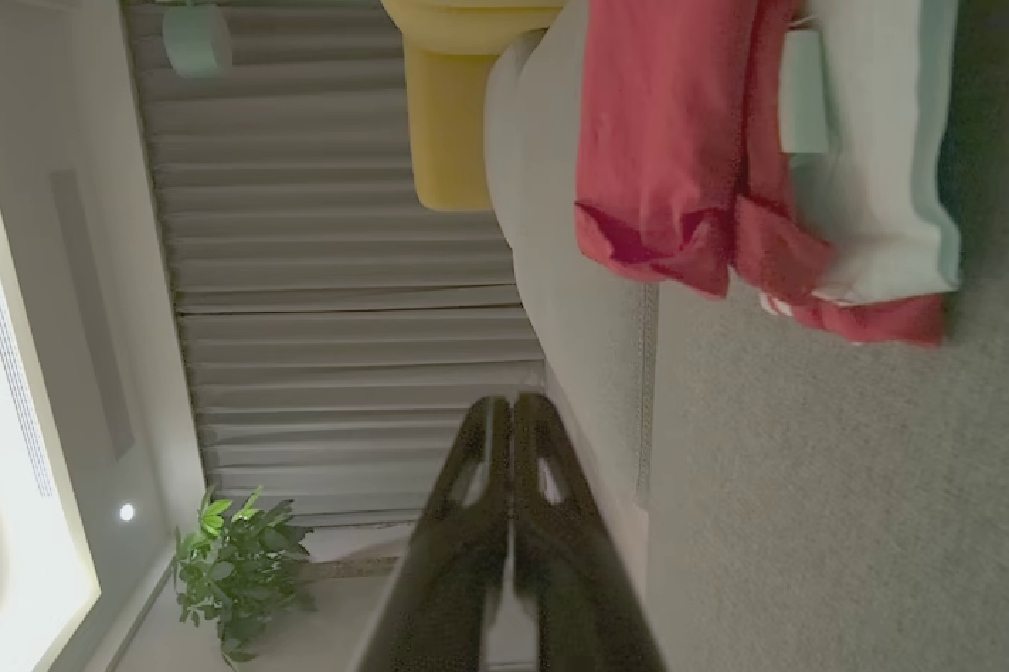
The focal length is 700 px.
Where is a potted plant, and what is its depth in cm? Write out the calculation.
Position in the image: (243, 555)
Edges: (239, 510), (250, 658)
Size in the image = √((250 − 239)² + (658 − 510)²) = 148 px
Actual size ≈ 71.9 cm
Depth = focal length × actual size / size in the image = 700 × 71.9 / 148 = 340.1 cm
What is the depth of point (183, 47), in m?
2.892
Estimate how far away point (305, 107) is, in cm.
349.7
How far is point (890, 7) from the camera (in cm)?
13.0
